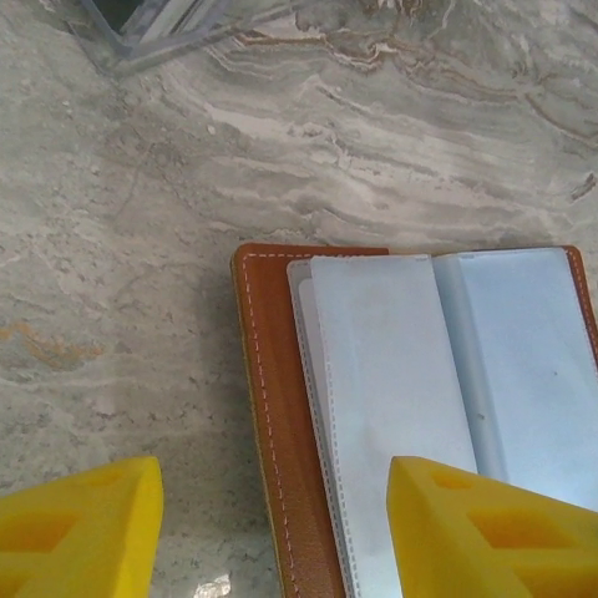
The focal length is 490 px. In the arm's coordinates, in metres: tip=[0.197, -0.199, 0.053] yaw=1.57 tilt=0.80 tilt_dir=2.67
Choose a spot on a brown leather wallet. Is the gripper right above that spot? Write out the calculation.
Brown leather wallet: pixel (307, 557)
Where the gripper would land: (208, 466)
Gap right in the picture ≈ 0.021 m
Gap up in the picture ≈ -0.021 m
Picture right, in the arm's axes = (cos(yaw), sin(yaw)) = (cos(1.57), sin(1.57)) = (0.001, 1.000)
Picture up, in the arm's axes = (-sin(yaw), cos(yaw)) = (-1.000, 0.001)
Move = gap right × picture right + gap up × picture up = 0.021 × (0.001, 1.000) + (-0.021) × (-1.000, 0.001) = (0.021, 0.021) m
Target = tip + move = (0.197, -0.199) + (0.021, 0.021) = (0.218, -0.178) m
Distance to move = √(0.021² + 0.021²) = 0.030 m
Lined up (within 0.02 m)? 0.030 ≥ 0.02, so no
